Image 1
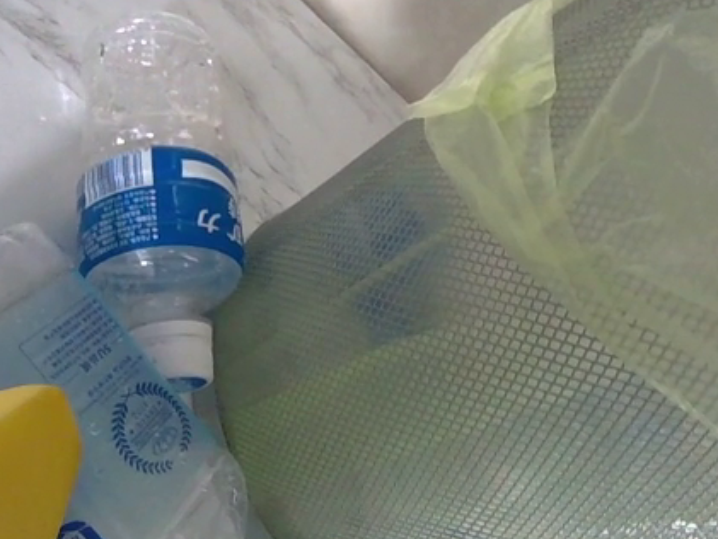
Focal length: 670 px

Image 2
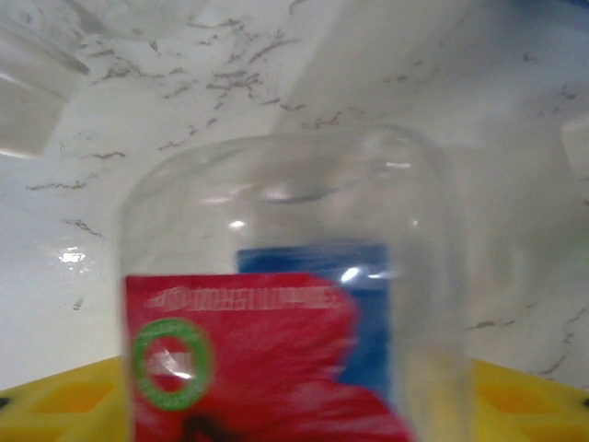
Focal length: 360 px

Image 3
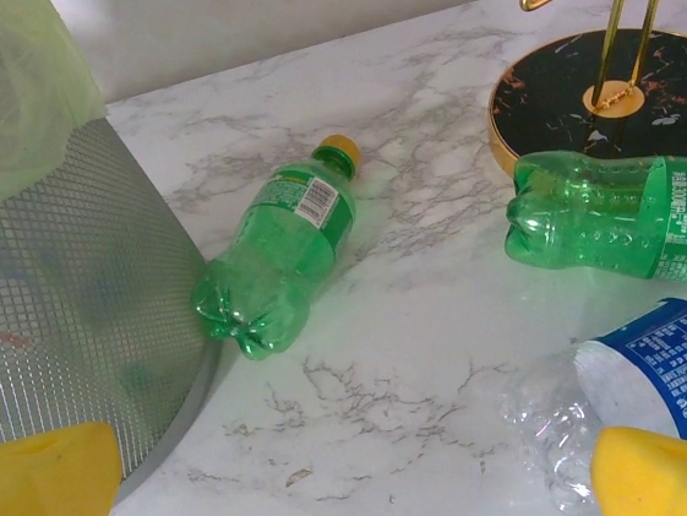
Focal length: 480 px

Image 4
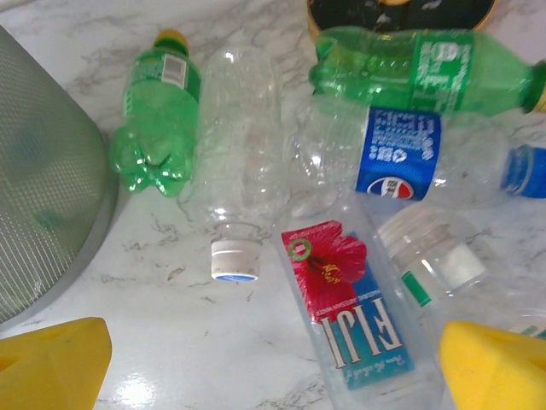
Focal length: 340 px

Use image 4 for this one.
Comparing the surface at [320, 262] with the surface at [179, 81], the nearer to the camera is the surface at [320, 262].
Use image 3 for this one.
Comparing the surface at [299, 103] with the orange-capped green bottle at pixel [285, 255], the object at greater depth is the surface at [299, 103].
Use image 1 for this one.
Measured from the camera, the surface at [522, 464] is 20.9 centimeters away.
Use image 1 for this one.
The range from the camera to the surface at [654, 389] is 17.2 centimeters.
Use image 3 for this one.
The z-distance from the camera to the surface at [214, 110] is 45.0 centimeters.
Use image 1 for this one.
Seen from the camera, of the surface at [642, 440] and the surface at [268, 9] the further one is the surface at [268, 9].
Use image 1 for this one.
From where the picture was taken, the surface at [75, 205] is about 29.5 centimeters away.
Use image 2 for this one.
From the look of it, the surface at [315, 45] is 9.9 centimeters from the camera.
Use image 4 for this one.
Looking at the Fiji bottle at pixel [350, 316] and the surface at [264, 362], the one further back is the surface at [264, 362].
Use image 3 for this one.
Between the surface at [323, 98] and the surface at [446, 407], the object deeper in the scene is the surface at [323, 98].
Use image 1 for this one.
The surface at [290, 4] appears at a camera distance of 49.7 centimeters.
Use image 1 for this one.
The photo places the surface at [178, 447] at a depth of 22.4 centimeters.
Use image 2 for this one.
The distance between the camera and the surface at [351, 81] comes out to 9.9 centimeters.
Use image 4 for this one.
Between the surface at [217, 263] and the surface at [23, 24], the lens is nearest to the surface at [217, 263].
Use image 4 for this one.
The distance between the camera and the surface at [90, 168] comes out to 25.8 centimeters.
